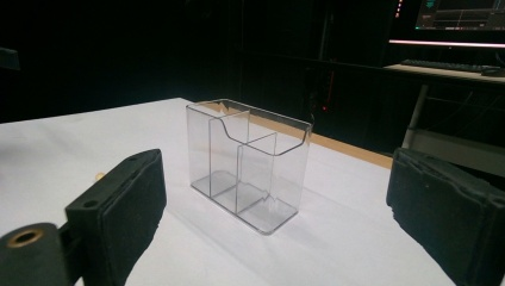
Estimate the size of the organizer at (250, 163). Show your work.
Real span ≈ 13.3 cm
Edges: (189, 156), (304, 177)
Apparent span = √((304 − 189)² + (177 − 156)²) = 117 px
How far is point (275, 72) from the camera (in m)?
1.698
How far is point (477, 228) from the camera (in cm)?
6.1
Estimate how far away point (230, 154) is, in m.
0.250
